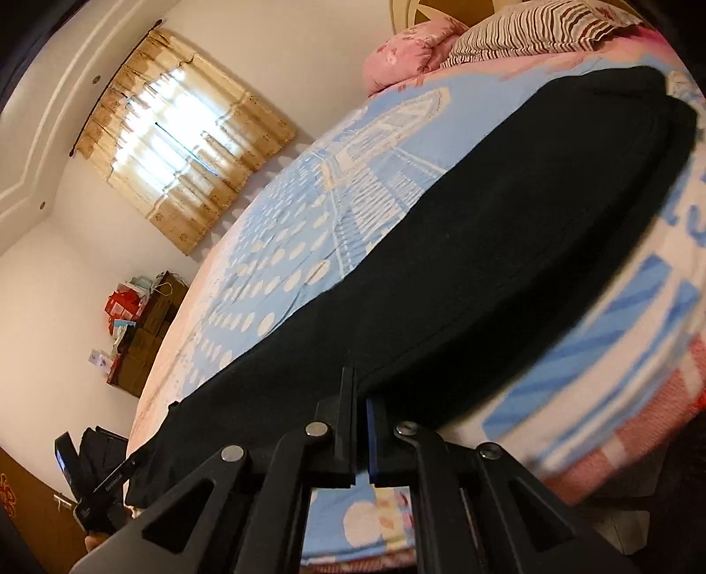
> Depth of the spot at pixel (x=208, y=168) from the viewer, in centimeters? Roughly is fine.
186 centimeters
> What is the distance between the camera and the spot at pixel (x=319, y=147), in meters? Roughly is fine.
0.96 meters
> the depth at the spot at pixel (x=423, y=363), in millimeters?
107 millimeters
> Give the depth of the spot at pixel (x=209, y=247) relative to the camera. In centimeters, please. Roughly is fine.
232 centimeters
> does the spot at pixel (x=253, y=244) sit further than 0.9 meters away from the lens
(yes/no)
no
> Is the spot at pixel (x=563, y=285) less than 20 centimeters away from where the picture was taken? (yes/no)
yes
